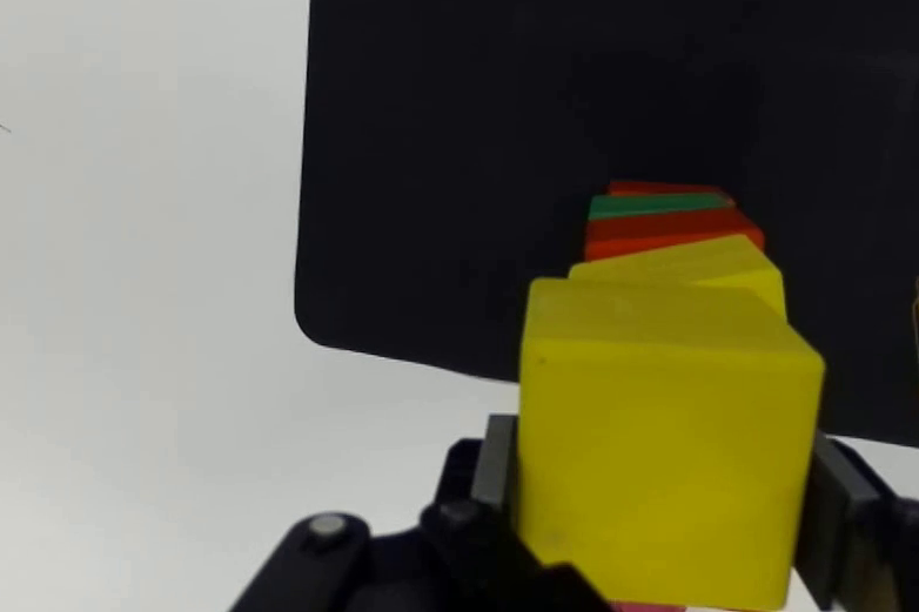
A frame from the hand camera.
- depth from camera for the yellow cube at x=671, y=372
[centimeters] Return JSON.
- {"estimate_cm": 14.1}
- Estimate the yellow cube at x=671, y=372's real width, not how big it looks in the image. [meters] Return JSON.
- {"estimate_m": 0.051}
